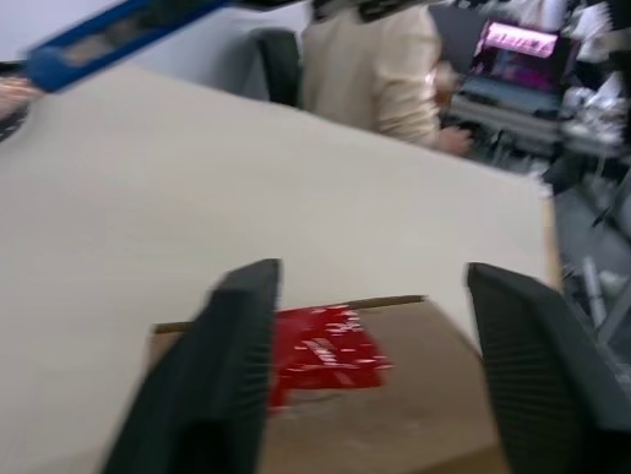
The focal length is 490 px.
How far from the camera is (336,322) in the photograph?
20.3 cm

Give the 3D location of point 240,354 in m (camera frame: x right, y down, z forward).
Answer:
(-0.010, 0.016, 0.068)

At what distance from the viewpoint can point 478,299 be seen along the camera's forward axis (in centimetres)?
9.4

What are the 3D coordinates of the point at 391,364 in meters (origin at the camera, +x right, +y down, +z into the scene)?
(0.032, 0.054, 0.200)

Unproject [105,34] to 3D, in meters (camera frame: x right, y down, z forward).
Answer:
(-0.060, -0.058, 0.141)

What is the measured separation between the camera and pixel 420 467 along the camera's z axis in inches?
6.23

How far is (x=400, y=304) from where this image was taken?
244 mm

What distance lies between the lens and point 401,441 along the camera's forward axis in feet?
0.553

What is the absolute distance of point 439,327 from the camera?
0.230 meters

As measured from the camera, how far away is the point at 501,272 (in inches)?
3.52

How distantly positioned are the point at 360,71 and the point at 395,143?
0.251 metres

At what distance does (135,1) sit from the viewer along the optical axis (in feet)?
0.461

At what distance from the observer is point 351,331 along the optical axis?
199 millimetres

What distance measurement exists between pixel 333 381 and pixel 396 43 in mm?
836
